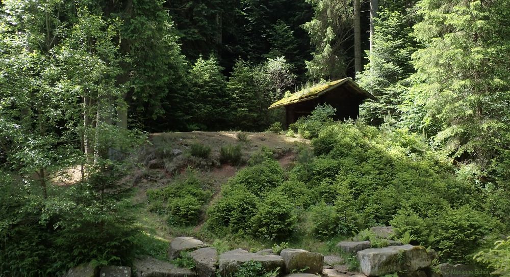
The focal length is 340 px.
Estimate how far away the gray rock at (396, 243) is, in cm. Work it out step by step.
Edges: (388, 243), (403, 245)
Actual size ≈ 33.8 cm
Apparent size = sqrt((403 - 388)^2 + (245 - 243)^2) = 15 px
Distance = focal length * actual size / apparent size = 340 * 33.8 / 15 = 766.1 cm
